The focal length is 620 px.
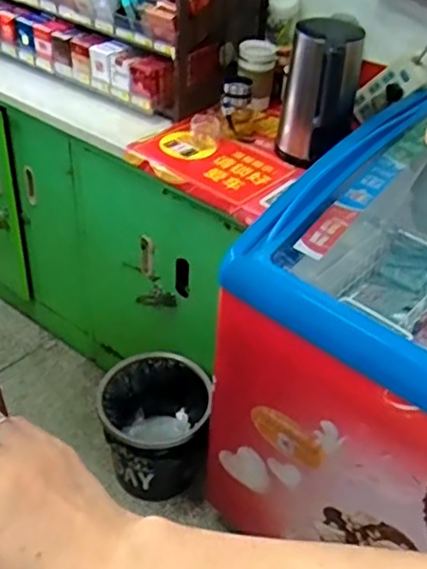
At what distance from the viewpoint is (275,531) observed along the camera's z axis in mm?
1265

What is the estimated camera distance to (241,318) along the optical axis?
1030 mm

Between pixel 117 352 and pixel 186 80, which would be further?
pixel 117 352

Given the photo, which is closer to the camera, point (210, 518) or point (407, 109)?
point (407, 109)

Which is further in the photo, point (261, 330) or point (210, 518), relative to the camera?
point (210, 518)

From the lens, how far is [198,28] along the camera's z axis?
130.4 centimetres

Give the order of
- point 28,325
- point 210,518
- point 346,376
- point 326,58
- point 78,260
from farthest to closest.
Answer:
point 28,325 > point 78,260 > point 210,518 > point 326,58 > point 346,376

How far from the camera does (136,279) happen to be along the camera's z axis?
5.056 feet

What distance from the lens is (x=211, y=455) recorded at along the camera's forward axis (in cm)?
131.7

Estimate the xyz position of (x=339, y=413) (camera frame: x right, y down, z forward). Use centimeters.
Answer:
(19.9, 20.3, 98.2)

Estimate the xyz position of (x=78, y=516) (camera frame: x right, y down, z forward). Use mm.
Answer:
(-69, 119, 324)

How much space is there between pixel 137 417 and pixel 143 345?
20.3cm

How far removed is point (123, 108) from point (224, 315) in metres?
0.58

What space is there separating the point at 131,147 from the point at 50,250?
598 mm

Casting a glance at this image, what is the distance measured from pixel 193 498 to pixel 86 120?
37.13 inches

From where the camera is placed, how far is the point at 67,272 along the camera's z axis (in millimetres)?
1762

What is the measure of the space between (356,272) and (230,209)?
431 mm

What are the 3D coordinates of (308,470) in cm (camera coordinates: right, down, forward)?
(16.9, 32.9, 110.9)

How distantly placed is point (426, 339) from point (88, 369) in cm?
108.0

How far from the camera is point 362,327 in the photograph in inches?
35.20

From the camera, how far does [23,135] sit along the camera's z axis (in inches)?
62.42

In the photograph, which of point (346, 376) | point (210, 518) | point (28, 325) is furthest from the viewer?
point (28, 325)

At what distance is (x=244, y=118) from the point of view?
1.30 meters
